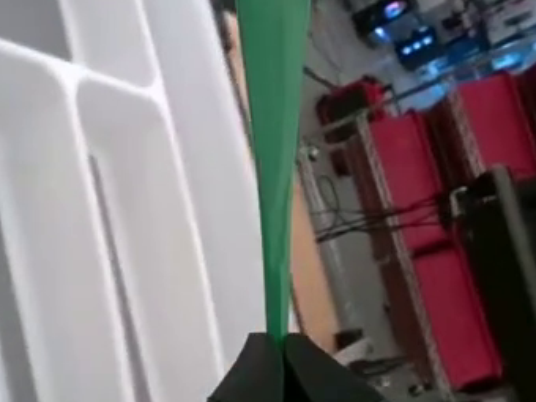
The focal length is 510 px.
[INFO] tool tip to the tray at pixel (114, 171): 16.2 cm.
